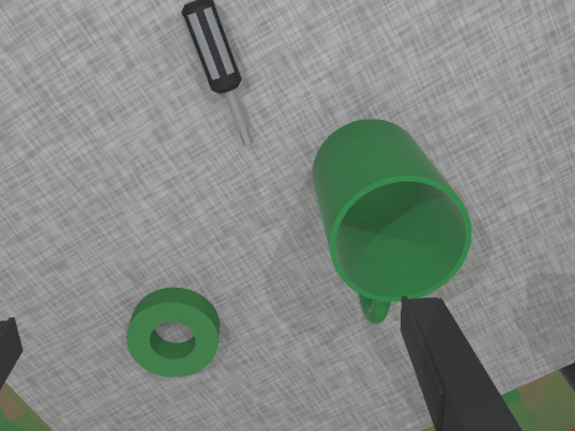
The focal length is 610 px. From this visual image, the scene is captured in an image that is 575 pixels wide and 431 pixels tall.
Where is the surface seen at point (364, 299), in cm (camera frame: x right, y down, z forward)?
(4.8, 5.2, 37.9)

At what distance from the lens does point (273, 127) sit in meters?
0.38

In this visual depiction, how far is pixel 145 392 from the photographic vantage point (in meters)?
0.47

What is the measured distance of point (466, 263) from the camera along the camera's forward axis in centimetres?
43.4

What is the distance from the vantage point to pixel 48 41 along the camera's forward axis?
352 mm

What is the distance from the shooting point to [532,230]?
425mm

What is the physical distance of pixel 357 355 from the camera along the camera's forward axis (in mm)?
464

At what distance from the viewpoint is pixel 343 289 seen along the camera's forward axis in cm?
43.8

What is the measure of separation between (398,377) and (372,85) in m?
0.23

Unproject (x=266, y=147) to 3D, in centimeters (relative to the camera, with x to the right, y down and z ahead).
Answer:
(-1.3, -4.4, 38.8)

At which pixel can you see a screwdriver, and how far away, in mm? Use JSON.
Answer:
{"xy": [215, 56], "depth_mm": 342}

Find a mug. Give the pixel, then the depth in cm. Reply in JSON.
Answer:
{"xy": [390, 219], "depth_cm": 40.4}

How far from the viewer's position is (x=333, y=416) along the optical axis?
489mm
